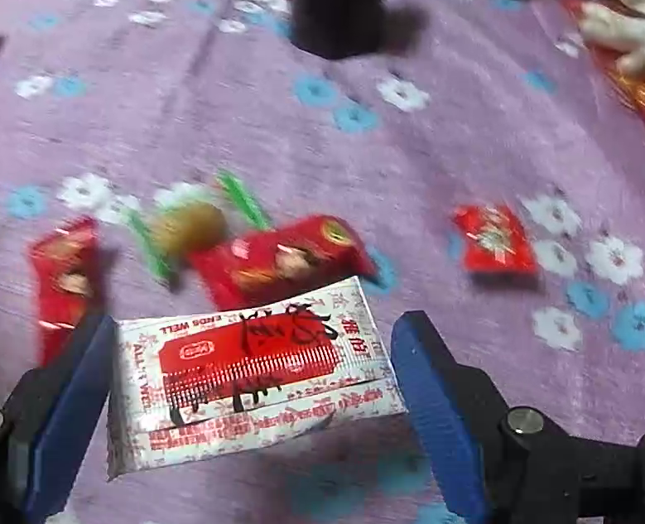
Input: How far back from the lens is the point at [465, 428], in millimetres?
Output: 78 mm or so.
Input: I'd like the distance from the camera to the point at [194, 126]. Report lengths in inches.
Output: 9.8 in, roughly.
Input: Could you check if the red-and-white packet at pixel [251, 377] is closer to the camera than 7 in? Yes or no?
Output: yes
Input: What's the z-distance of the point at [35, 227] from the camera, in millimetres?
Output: That's 208 mm.
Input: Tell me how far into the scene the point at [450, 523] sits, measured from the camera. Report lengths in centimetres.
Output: Roughly 14.6 cm.
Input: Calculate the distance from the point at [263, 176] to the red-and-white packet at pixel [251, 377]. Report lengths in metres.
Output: I get 0.139 m.
